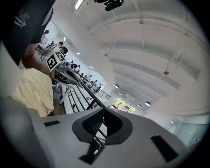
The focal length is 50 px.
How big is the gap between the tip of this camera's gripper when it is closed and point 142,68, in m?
3.785

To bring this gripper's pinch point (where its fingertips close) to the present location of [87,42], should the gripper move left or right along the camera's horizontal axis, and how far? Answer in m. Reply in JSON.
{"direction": "left", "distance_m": 1.220}

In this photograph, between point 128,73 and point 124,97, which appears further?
point 124,97

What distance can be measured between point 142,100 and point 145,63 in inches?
206.23

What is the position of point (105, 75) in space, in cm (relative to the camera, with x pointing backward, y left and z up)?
(-597.1, -6.8, 89.0)

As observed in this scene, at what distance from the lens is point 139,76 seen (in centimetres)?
354.0

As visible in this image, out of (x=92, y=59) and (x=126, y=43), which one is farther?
(x=92, y=59)

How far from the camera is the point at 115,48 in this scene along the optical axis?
2.839m

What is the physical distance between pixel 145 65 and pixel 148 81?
5.145 ft

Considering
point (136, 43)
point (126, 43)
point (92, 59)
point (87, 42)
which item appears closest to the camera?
point (136, 43)

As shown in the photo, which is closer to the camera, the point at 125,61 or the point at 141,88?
the point at 125,61

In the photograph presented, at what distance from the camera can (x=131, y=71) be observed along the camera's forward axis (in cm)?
378.9

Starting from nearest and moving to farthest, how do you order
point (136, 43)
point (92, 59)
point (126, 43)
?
1. point (136, 43)
2. point (126, 43)
3. point (92, 59)

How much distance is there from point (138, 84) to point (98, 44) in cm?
508.0

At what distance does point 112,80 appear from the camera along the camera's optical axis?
7000 millimetres

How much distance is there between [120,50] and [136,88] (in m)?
4.418

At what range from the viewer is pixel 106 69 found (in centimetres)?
546.7

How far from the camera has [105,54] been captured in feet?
9.481

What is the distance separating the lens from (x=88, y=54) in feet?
11.552

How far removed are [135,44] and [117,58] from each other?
1972mm

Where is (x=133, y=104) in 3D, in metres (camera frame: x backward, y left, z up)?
(-5.851, -3.856, -3.018)

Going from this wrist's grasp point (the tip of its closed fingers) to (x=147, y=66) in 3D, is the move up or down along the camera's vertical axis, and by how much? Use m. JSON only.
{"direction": "up", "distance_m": 1.032}

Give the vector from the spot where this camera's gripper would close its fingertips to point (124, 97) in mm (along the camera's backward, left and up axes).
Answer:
(-6280, -2744, -1968)

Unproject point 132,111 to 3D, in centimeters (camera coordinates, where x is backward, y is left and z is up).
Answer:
(-565.3, -383.1, -397.4)

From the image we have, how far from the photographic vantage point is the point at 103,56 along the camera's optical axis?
428.5cm

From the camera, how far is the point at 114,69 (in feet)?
18.275

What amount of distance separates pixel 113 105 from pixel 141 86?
4.147 metres
